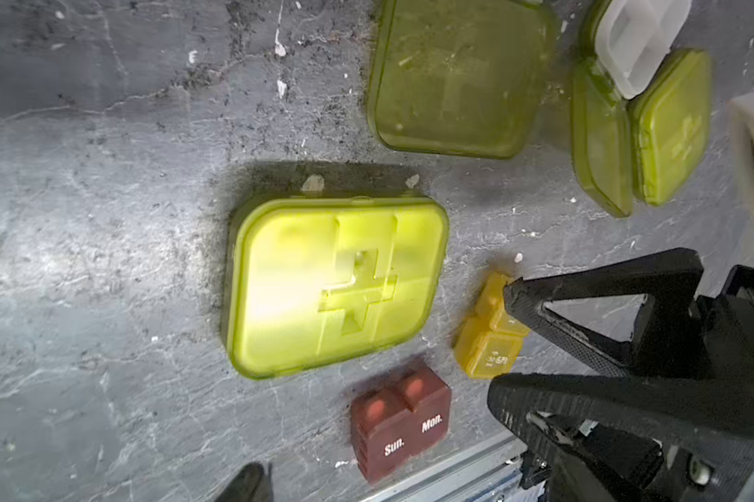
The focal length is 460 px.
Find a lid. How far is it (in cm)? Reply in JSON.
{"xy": [336, 263], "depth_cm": 18.2}
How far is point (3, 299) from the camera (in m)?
0.14
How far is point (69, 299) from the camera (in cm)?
14.7
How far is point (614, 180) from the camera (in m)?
0.26
